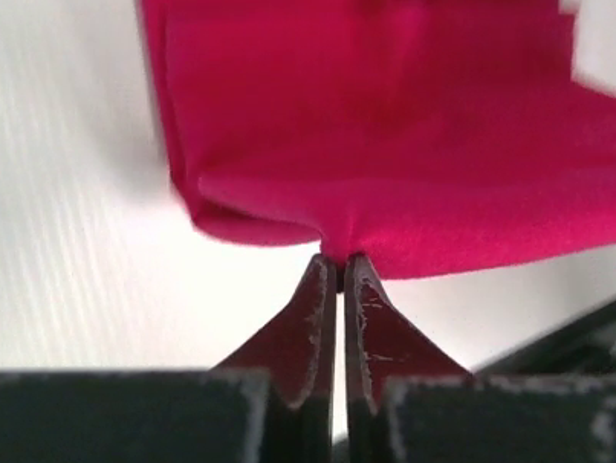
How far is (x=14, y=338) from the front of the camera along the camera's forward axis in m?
0.23

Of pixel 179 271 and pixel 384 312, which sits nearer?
pixel 384 312

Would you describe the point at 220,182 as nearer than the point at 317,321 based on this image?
No

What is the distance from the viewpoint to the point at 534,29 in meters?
0.31

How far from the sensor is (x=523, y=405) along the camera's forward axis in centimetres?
3.3

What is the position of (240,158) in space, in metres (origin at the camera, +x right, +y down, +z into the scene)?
(-0.028, -0.031, 0.252)

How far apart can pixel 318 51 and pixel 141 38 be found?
76 mm

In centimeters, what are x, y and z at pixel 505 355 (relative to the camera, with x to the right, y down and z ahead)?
(12.1, 7.6, 36.4)

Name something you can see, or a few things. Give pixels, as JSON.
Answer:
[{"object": "lifted red hem", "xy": [466, 196]}]

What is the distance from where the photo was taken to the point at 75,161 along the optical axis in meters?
0.23

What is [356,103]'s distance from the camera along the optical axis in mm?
275

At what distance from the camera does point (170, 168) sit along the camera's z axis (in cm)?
24.7

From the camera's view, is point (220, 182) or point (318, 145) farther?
point (318, 145)

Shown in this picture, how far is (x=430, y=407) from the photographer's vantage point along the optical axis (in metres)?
0.03

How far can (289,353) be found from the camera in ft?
0.29

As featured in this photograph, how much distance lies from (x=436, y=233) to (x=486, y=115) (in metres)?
0.14

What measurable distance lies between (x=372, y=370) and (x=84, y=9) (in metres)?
0.20

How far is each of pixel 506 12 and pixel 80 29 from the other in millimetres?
210
